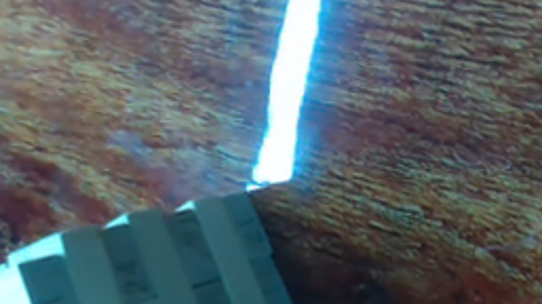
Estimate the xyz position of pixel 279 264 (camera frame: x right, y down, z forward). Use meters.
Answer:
(0.003, 0.040, 0.346)

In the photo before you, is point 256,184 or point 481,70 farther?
point 256,184

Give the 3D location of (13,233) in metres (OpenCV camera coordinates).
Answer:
(-0.111, 0.035, 0.434)

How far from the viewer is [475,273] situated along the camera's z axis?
29.9 cm

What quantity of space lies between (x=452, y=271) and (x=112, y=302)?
10.5cm

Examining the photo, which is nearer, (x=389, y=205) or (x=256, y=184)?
(x=389, y=205)

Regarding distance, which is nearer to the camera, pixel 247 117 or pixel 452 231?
pixel 452 231

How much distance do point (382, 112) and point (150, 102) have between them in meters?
0.105

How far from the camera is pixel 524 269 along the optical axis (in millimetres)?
288

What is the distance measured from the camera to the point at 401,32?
306 mm

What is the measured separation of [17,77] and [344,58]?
0.168 meters

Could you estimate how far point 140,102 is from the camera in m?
0.381

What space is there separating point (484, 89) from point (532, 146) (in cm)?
2.3

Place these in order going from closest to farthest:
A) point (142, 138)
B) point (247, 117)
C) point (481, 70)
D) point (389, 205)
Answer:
point (481, 70) < point (389, 205) < point (247, 117) < point (142, 138)

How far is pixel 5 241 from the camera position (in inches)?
17.26

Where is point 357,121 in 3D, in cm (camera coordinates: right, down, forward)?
(2.9, -1.0, 32.0)

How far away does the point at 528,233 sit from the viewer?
28.6 centimetres

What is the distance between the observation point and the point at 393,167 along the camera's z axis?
313 mm

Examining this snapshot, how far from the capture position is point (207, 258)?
1.056 ft

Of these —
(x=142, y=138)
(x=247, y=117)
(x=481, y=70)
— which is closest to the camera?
(x=481, y=70)

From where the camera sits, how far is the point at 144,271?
300 millimetres

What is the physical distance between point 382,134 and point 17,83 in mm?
183
